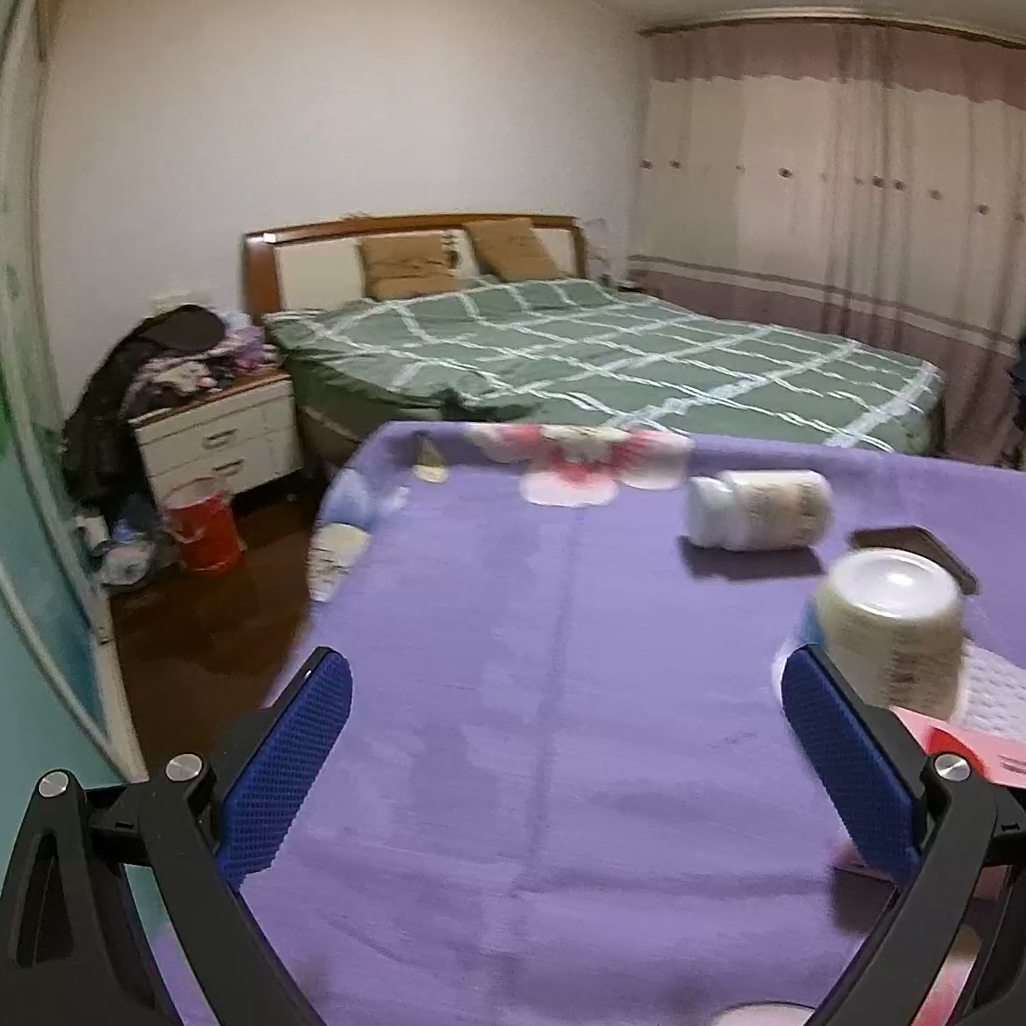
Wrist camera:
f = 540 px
i wonder if the white bottle at pixel 740,510 is wider than 0.03 m
(Y/N)

Y

